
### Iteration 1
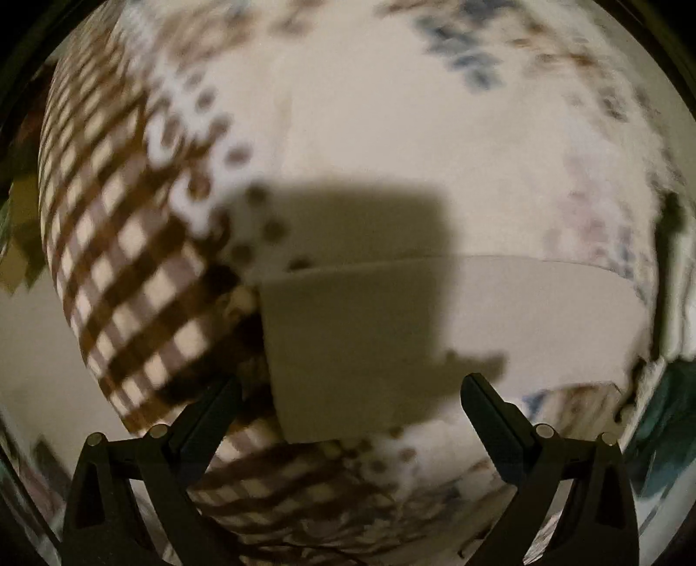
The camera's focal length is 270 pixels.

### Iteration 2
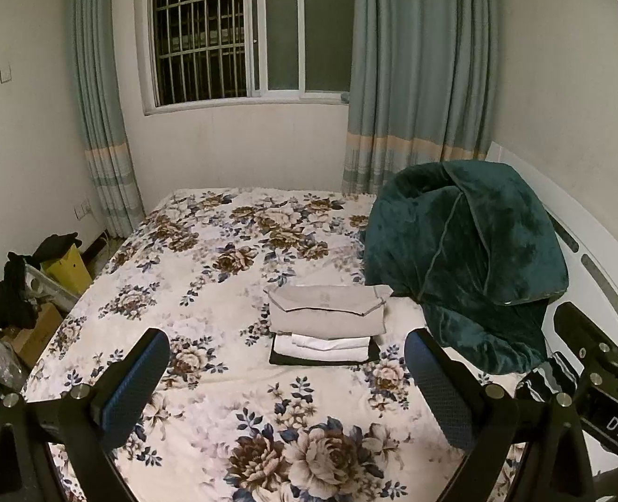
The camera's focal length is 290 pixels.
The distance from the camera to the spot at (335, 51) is 1275 mm.
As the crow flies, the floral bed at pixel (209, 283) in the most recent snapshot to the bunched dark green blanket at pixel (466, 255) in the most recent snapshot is 859 mm.
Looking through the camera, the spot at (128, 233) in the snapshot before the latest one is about 94 mm away.
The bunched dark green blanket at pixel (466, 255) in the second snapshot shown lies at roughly 837 mm from the camera.
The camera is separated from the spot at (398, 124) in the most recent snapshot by 1347 mm.
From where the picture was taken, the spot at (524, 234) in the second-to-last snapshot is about 114 mm away.
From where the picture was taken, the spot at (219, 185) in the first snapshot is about 99 mm away.
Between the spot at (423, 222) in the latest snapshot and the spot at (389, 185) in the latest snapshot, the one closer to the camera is the spot at (423, 222) in the latest snapshot.
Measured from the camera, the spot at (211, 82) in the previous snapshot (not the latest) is 86 mm away.
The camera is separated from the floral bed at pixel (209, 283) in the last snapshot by 936 mm.
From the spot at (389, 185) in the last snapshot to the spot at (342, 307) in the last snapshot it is 624 mm.
